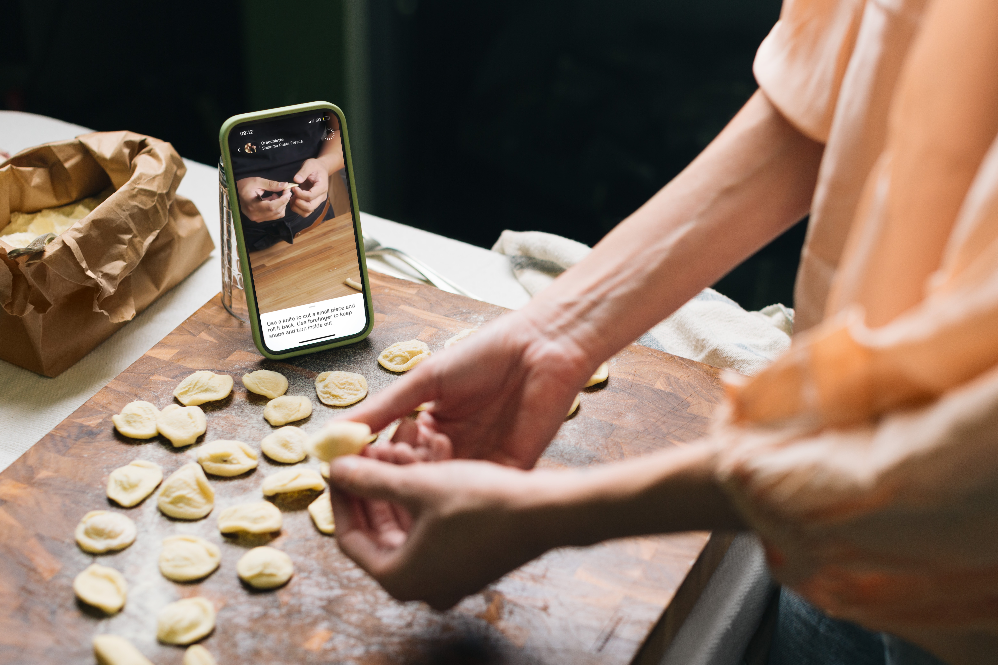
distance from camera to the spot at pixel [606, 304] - 0.526 meters.
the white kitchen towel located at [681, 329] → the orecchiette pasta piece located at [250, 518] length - 0.326 meters.
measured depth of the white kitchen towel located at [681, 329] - 0.705 meters.
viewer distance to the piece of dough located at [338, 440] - 0.489 meters.
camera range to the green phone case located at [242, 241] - 0.599 meters.
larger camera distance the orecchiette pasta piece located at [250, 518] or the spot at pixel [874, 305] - The orecchiette pasta piece located at [250, 518].
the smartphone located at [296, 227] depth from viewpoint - 0.614 meters.
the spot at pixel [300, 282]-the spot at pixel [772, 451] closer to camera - The spot at pixel [772, 451].
